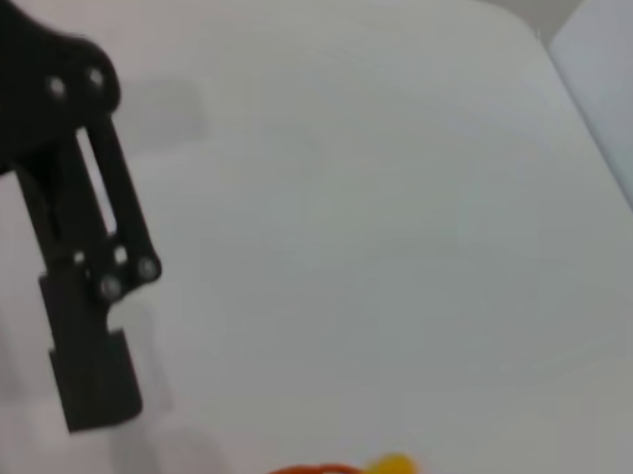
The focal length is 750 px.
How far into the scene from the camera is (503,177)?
474 millimetres

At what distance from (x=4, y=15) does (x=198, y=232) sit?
217mm

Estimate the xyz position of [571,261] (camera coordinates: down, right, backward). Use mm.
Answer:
(15, 151, -448)

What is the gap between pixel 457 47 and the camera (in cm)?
55.5

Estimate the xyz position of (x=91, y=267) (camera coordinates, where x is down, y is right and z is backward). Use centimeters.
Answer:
(0.6, -4.7, -15.6)

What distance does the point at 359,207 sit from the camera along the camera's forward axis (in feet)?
1.332

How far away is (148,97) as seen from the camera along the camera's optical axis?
39.5 centimetres

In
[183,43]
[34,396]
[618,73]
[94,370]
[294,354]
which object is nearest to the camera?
[94,370]

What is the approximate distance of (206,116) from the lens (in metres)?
0.403

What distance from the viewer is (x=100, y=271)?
15.6cm

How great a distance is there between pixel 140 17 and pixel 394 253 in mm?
201

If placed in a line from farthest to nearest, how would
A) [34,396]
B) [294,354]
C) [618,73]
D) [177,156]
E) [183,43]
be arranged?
1. [618,73]
2. [183,43]
3. [177,156]
4. [294,354]
5. [34,396]

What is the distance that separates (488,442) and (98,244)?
240mm

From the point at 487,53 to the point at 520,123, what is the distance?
0.247 ft

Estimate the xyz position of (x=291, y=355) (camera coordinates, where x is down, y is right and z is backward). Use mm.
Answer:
(52, -11, -329)

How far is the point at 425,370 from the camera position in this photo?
353mm

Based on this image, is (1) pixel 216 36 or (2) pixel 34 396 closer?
(2) pixel 34 396

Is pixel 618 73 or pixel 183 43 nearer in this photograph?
pixel 183 43

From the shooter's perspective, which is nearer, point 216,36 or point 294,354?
point 294,354

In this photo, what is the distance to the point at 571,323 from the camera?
413mm

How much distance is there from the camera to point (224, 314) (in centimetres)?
32.9

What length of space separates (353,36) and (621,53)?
19.6 cm

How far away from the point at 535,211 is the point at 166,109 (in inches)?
9.11
